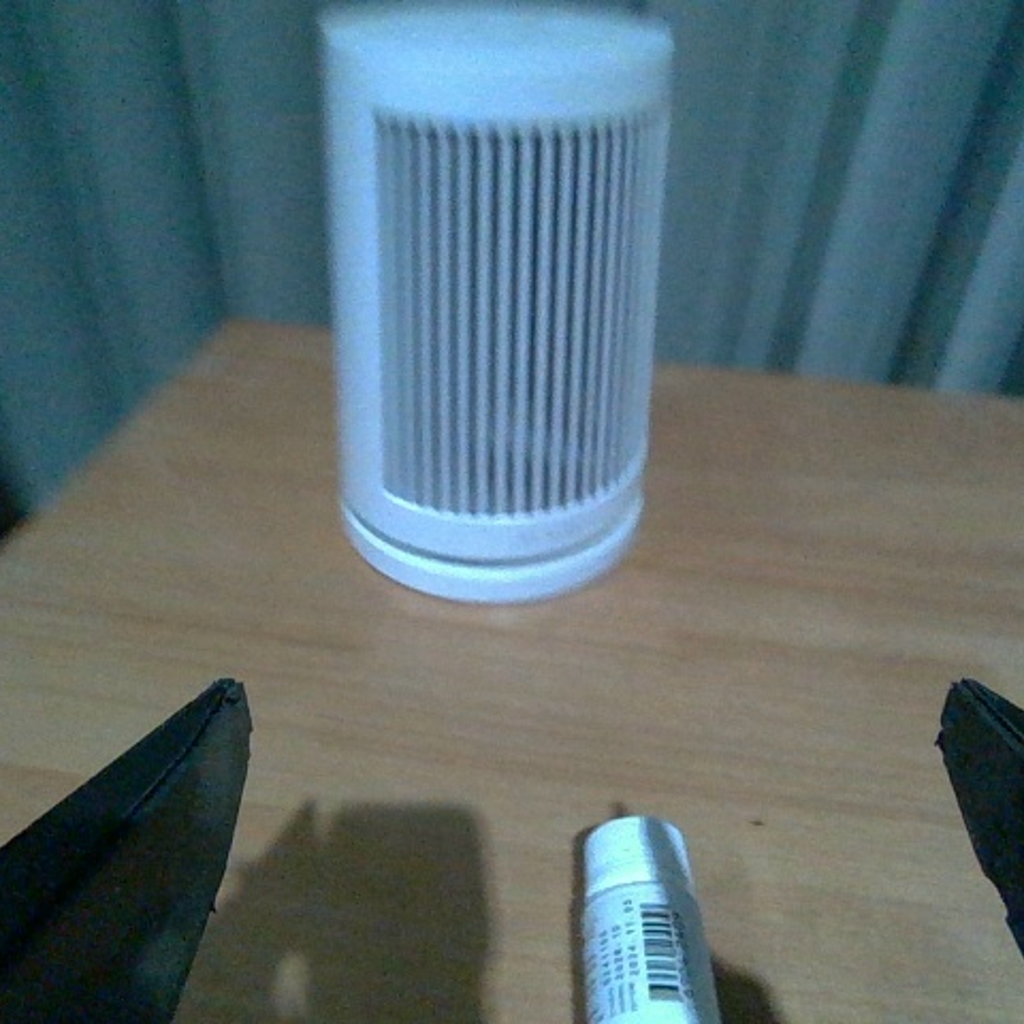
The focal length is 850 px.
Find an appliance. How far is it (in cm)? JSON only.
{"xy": [491, 318], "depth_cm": 25.9}
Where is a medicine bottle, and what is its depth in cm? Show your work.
Location: (638, 926)
Opposite edges: (579, 925), (701, 917)
Span in pixels = √((701 − 579)² + (925 − 917)²) = 122 px
Real span ≈ 2.9 cm
Distance = focal length × real span ÷ span in pixels = 850 × 2.9 ÷ 122 = 20.2 cm
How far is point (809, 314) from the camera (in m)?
0.571
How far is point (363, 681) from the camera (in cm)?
28.1
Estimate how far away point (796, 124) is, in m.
0.504
